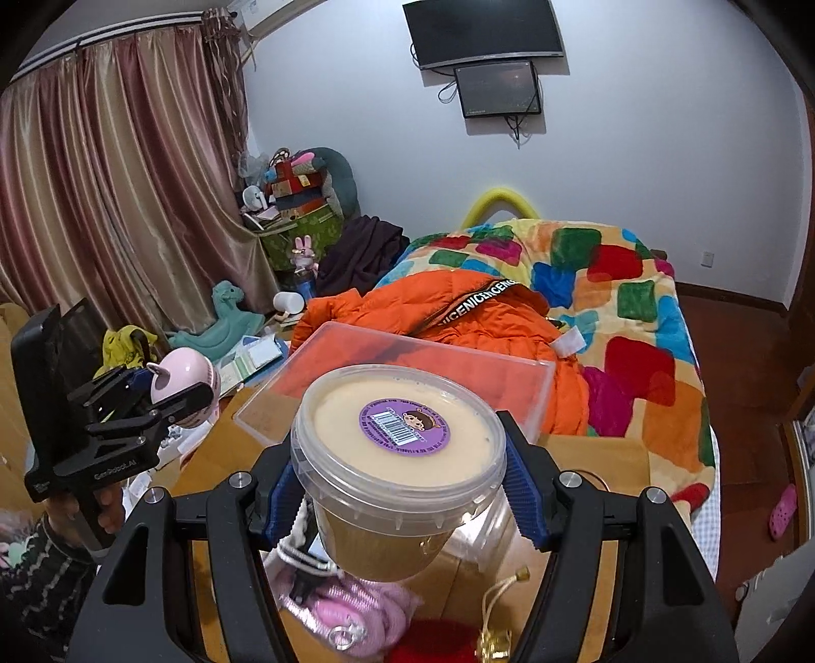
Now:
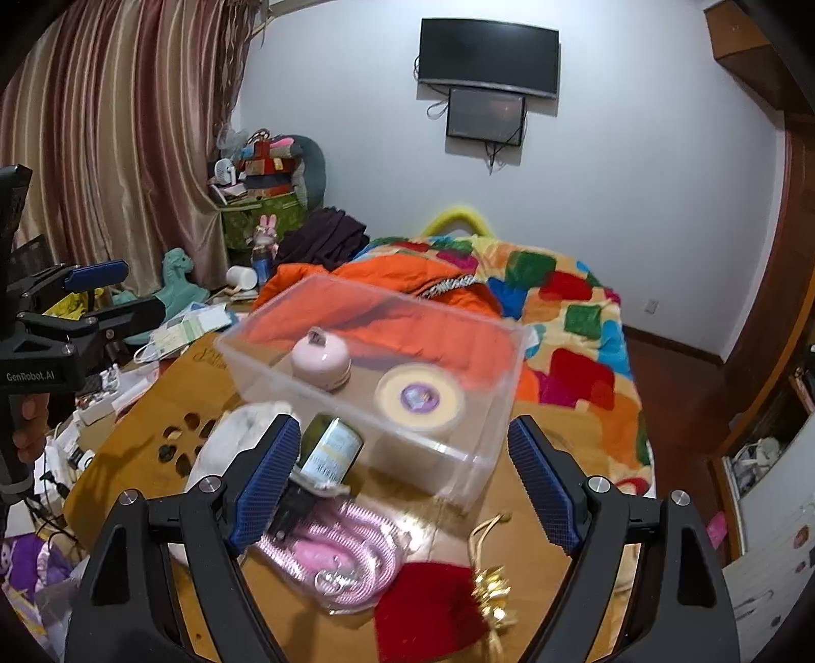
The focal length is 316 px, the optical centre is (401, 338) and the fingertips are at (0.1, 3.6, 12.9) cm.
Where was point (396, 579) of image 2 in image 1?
[403, 637]
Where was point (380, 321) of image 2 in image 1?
[406, 354]
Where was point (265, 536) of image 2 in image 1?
[288, 598]
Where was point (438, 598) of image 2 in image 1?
[442, 654]
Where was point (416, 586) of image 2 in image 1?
[422, 645]
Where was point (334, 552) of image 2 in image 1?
[348, 612]
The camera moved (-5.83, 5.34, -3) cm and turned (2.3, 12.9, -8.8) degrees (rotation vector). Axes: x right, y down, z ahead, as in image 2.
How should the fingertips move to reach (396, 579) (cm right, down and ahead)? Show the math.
Same point in image 1: (403, 637)
Lens distortion: too large to triangulate
Estimated depth ~ 16.5 cm
Right of the camera ~ -0.4 cm
Down from the camera ~ 16.0 cm
Offset = (right, down, depth) - fingertips = (-0.4, 16.0, 16.5) - (0.1, 3.6, 12.9) = (-0.5, 12.4, 3.6) cm
Between the fingers? no
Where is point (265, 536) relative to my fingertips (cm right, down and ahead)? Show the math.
Same point in image 1: (288, 598)
Lens distortion: too large to triangulate
Estimated depth ~ 16.7 cm
Right of the camera ~ -9.1 cm
Down from the camera ~ 13.3 cm
Offset = (right, down, depth) - fingertips = (-9.1, 13.3, 16.7) - (0.1, 3.6, 12.9) = (-9.2, 9.7, 3.8) cm
Between the fingers? no
